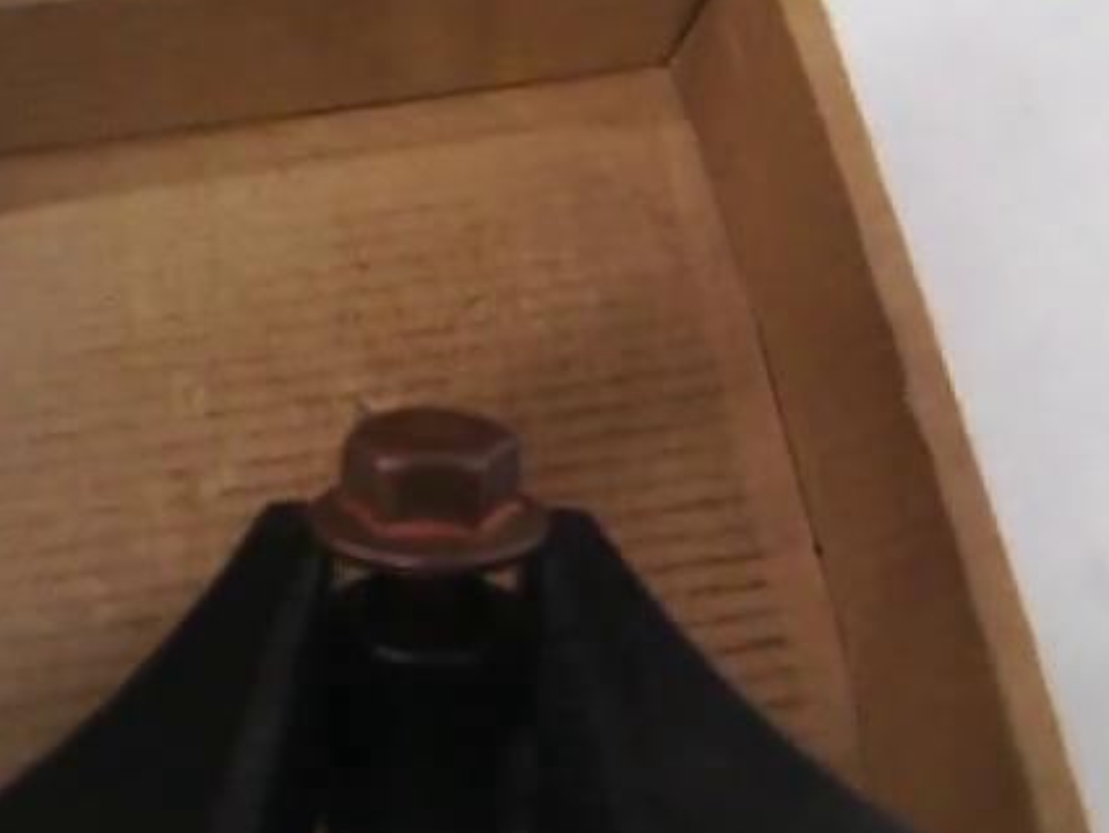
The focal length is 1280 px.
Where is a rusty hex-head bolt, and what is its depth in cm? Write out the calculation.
Location: (426, 502)
Edge pixels: (327, 492), (520, 492)
Size in the image = 520 - 327 = 193 px
Physical size ≈ 1.6 cm
Depth = focal length * physical size / size in the image = 1280 * 1.6 / 193 = 10.6 cm
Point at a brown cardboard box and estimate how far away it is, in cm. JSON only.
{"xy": [66, 254], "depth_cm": 21.2}
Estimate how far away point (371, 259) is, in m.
0.21
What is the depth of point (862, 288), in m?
0.17
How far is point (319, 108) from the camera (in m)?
0.22
